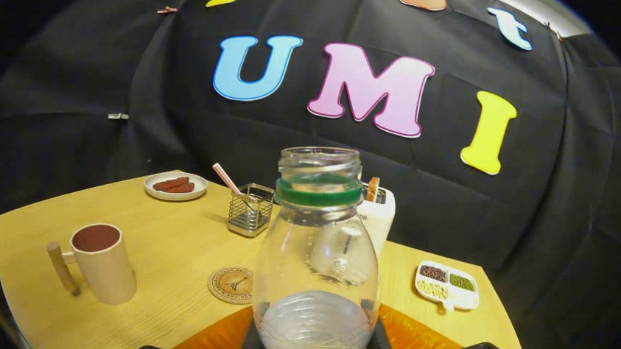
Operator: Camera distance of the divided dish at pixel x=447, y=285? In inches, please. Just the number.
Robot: 14.7
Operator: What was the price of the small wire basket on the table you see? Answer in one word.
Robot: Unknown
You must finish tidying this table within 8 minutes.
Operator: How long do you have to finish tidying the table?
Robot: You have 8 minutes to finish tidying the table.
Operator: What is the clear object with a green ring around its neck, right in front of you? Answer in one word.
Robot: Bottle
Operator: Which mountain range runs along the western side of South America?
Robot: The Andes
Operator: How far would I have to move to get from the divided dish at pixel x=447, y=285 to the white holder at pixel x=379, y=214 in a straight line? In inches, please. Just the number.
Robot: 9.5
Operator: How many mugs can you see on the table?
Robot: You can see one mug on the table.
